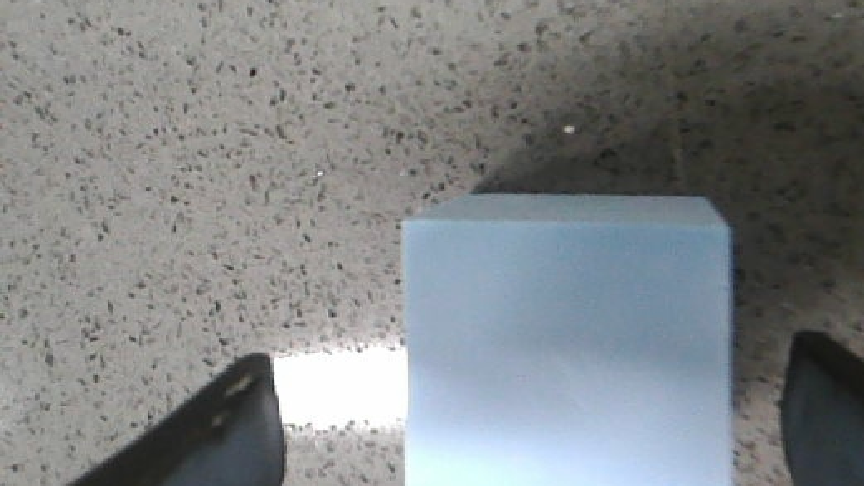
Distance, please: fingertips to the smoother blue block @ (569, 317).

3.4 centimeters

